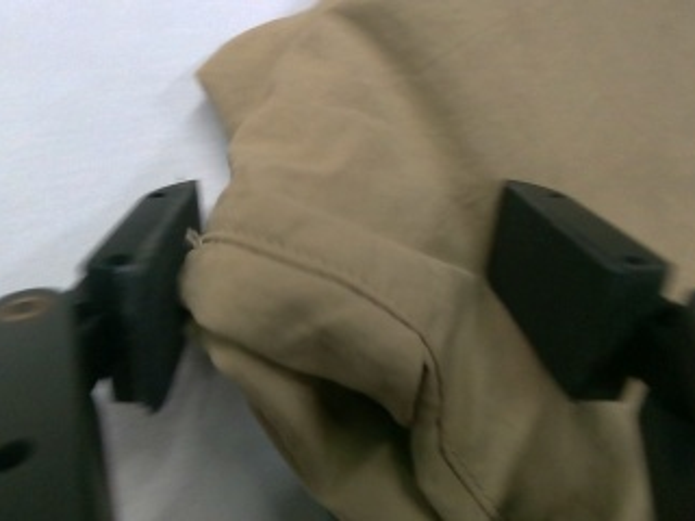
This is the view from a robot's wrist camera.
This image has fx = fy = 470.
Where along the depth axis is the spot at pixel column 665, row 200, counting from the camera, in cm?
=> around 13.7 centimetres
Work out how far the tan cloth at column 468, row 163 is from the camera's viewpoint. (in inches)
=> around 4.7 inches
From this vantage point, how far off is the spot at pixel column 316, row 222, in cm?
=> around 9.1 centimetres
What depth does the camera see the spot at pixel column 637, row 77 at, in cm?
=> around 15.1 centimetres
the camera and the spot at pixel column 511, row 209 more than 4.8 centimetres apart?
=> yes
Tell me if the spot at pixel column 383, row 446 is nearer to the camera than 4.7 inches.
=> yes
